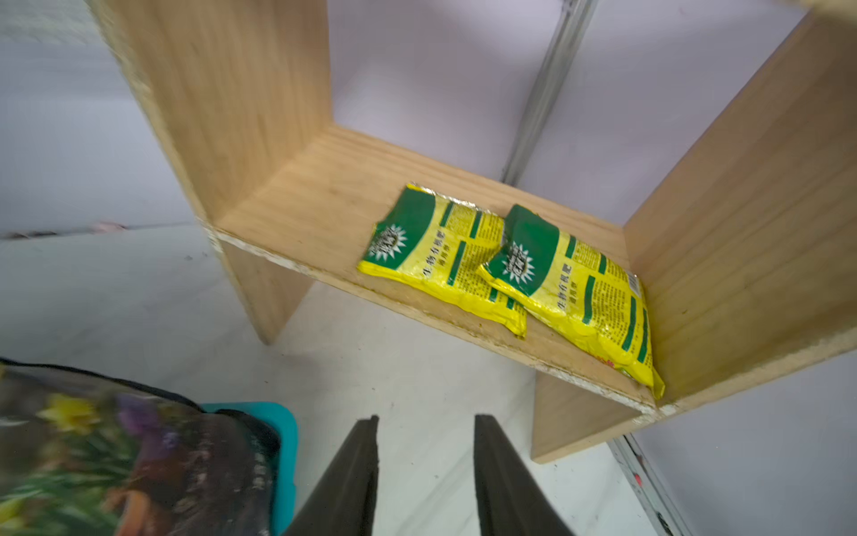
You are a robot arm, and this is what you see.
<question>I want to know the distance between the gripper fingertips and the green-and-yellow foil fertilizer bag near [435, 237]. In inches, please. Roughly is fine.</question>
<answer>About 7 in from the green-and-yellow foil fertilizer bag near [435, 237].</answer>
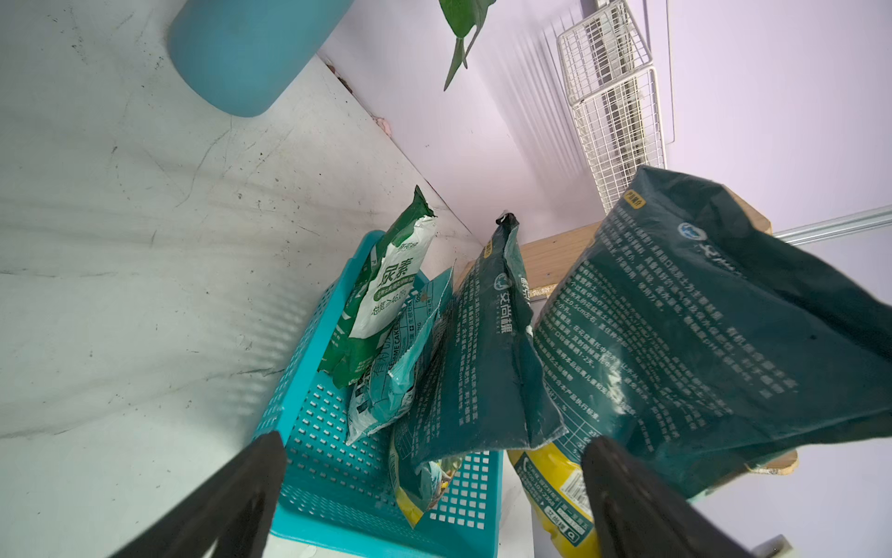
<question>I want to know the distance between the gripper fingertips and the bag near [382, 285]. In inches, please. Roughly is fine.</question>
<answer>About 8 in from the bag near [382, 285].</answer>
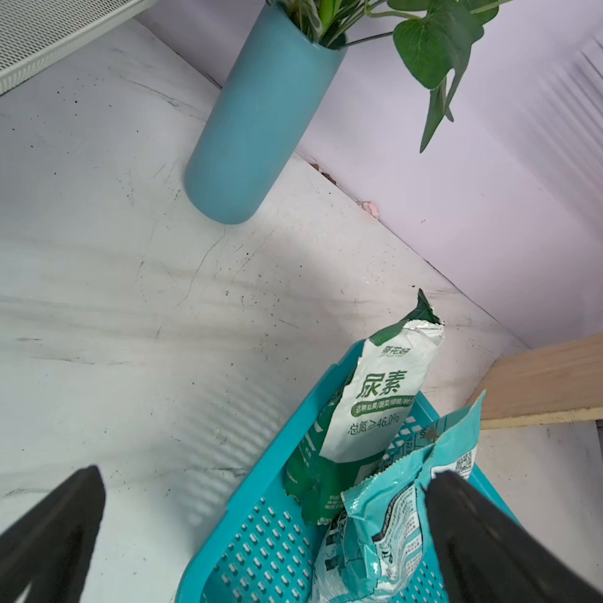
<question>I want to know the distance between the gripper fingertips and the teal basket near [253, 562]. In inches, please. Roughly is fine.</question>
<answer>About 10 in from the teal basket near [253, 562].</answer>
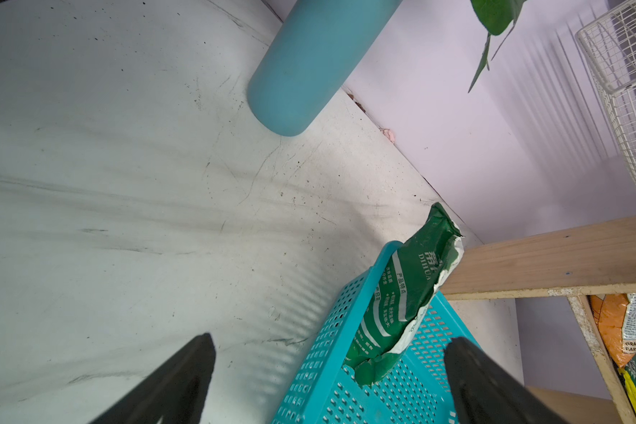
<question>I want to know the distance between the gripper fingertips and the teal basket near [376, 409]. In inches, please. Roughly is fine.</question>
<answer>About 13 in from the teal basket near [376, 409].</answer>
